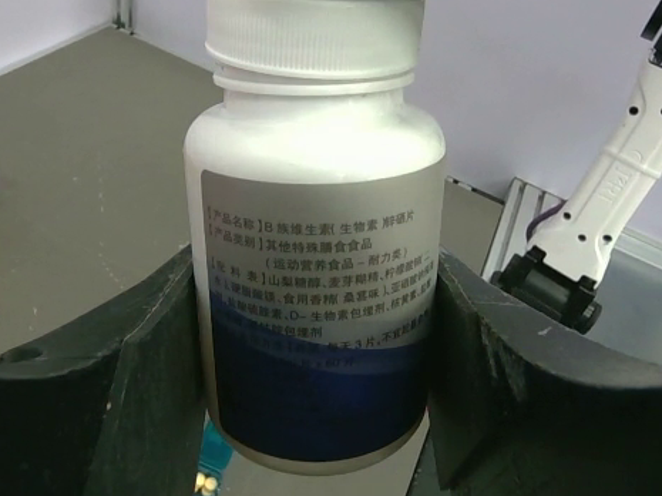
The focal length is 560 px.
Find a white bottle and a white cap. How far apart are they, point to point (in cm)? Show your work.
White bottle: pixel (316, 171), depth ≈ 8.7 cm
White cap: pixel (295, 24), depth ≈ 8.4 cm
Gap in the image plane ≈ 2.2 cm
Depth gap = 8.7 - 8.4 = 0.3 cm
Straight-line distance = √(gap in the image plane² + depth gap²) = √(2.2² + 0.3²) = 2.2 cm
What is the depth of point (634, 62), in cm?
67.3
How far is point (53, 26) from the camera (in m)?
0.880
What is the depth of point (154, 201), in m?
0.664
